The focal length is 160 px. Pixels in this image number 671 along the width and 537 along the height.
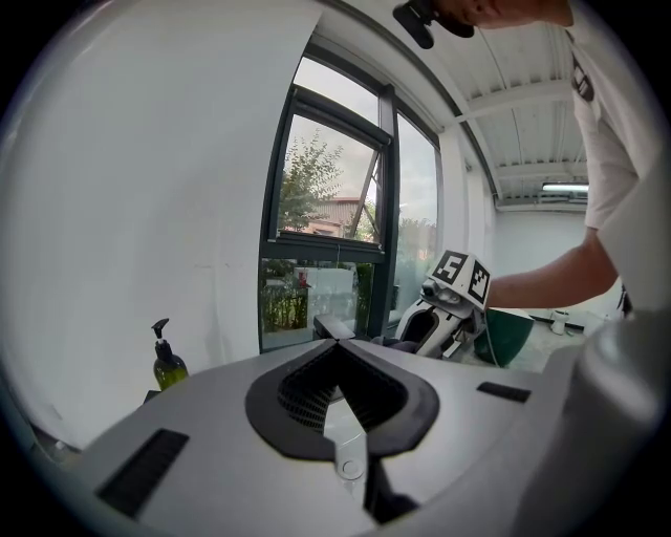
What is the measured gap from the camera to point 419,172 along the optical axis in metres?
1.343

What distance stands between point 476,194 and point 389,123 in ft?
5.868

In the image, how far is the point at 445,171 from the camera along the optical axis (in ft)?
4.141

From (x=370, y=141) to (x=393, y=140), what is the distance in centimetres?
18.0

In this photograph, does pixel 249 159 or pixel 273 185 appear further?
pixel 273 185

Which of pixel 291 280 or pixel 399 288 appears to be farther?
pixel 399 288

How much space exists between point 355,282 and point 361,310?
0.721 ft

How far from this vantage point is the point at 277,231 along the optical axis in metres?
0.628

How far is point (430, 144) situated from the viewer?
4.723ft

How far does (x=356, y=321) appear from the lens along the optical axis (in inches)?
44.29

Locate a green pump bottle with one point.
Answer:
(169, 363)

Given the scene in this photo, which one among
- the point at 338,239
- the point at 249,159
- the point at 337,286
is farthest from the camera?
the point at 337,286

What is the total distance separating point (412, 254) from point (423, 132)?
1355 mm

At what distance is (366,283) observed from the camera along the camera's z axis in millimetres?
1075

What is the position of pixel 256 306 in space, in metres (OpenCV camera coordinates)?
(-0.200, 0.104, 0.366)

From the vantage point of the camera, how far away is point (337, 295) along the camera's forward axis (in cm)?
100.9

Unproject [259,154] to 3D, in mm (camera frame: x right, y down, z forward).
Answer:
(-192, -279, 328)

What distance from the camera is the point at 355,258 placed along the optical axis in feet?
2.791
